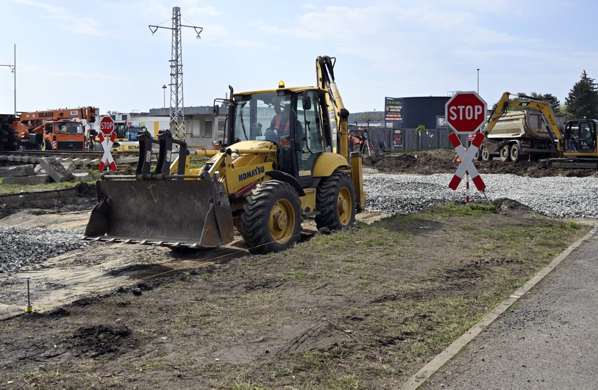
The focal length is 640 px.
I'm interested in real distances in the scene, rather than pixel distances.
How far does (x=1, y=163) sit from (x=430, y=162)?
20.5 metres

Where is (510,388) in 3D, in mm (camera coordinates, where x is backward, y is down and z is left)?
(-4367, 1321, -1441)

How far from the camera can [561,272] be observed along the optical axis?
7.95 metres

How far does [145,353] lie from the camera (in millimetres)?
4988

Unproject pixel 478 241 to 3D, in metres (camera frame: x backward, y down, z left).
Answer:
(-10.37, 0.75, -2.91)

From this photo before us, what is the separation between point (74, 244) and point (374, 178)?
1479 centimetres

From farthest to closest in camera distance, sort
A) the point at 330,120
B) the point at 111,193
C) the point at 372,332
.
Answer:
the point at 330,120
the point at 111,193
the point at 372,332

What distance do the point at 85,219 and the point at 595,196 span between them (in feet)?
38.9

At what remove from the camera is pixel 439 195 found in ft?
53.8

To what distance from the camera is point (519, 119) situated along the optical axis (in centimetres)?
3206

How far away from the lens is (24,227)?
40.0ft

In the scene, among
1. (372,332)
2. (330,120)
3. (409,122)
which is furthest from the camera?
(409,122)

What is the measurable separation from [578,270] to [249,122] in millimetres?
5749

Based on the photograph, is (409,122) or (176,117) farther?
(409,122)

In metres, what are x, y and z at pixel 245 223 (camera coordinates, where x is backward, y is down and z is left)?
(-9.24, 0.41, 0.77)

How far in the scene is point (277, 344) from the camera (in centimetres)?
516

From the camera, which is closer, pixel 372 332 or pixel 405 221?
pixel 372 332

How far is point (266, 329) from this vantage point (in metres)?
5.54

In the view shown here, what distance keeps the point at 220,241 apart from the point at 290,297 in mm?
2180

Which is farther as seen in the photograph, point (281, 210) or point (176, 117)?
point (176, 117)

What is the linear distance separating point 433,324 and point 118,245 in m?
5.97

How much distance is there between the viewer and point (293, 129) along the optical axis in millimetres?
10695

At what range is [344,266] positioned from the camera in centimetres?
817
